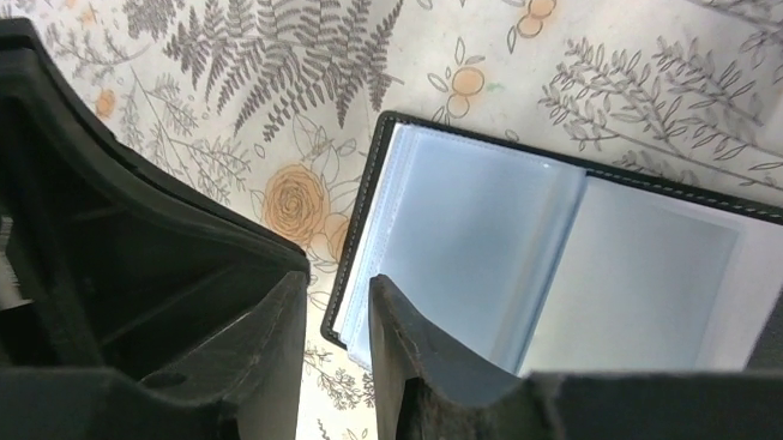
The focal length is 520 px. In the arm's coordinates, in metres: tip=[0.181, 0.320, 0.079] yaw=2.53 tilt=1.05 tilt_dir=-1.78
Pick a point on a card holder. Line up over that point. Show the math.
Card holder: at (650, 273)
Spot straight below the gripper: (434, 276)
Gap right in the image ≈ 0.073 m
Gap up in the image ≈ 0.002 m
Image right, in the arm's axes = (cos(yaw), sin(yaw)) = (cos(2.53), sin(2.53)) = (-0.819, 0.574)
Image up, in the arm's axes = (-sin(yaw), cos(yaw)) = (-0.574, -0.819)
Move = gap right * image right + gap up * image up = 0.073 * (-0.819, 0.574) + 0.002 * (-0.574, -0.819) = (-0.061, 0.040) m
Target = tip + move = (0.181, 0.320) + (-0.061, 0.040) = (0.120, 0.360) m
Length of the move = sqrt((-0.061)^2 + 0.040^2) = 0.073 m
Lined up already (within 0.02 m)? 0.073 >= 0.02, so no
